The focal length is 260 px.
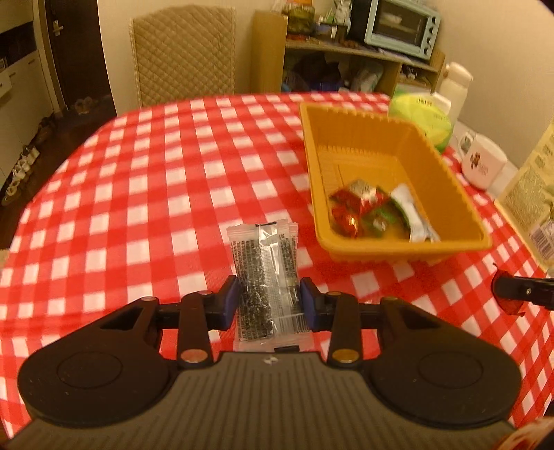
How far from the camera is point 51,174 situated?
1.462 meters

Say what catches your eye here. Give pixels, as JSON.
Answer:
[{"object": "clear packet", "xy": [265, 277]}]

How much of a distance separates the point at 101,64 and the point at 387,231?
299.7 cm

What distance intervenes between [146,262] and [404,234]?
12.13 inches

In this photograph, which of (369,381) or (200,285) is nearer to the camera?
(369,381)

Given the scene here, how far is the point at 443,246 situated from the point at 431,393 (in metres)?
0.213

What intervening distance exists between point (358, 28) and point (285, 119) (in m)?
0.910

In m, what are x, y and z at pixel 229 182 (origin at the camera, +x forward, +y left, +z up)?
(0.338, 0.054, 0.048)

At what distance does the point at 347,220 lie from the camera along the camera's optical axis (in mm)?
279

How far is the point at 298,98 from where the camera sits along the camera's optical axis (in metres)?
0.540

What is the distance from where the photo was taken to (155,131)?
0.415 m

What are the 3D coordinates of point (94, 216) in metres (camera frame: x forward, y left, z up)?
(0.284, 0.233, 0.003)

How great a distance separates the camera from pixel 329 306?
0.323 feet

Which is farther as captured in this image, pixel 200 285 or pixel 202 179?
pixel 202 179

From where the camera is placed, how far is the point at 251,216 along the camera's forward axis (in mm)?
302

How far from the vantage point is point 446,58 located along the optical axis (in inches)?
35.66

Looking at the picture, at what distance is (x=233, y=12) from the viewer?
0.790 metres

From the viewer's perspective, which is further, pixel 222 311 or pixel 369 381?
pixel 222 311
